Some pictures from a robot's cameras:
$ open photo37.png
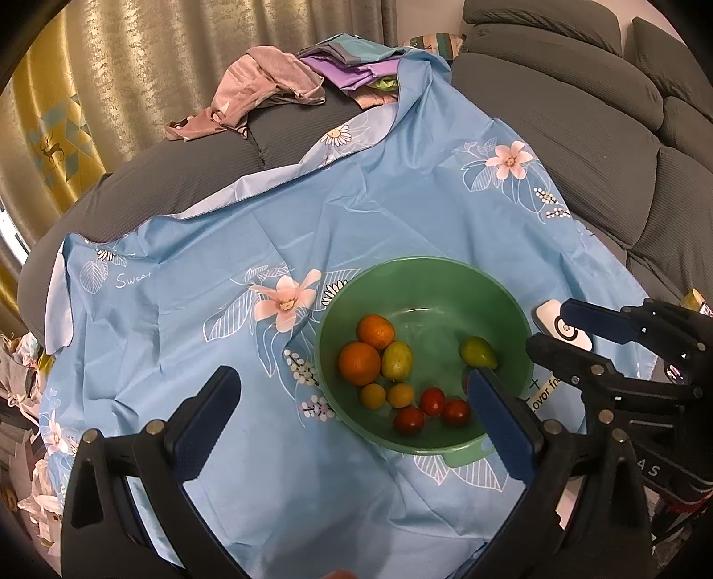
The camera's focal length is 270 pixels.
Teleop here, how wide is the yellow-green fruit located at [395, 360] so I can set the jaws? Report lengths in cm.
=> 3.1 cm
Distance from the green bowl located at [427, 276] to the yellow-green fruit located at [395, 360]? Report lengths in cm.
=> 10.1 cm
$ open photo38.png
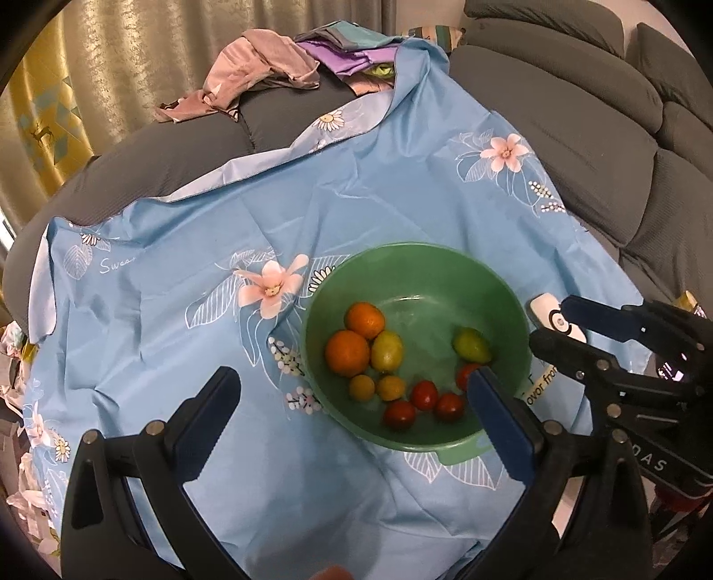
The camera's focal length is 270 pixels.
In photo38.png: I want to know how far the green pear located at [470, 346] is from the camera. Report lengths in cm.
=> 25.5 cm
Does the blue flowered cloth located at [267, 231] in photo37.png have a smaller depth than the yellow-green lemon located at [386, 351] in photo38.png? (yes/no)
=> no
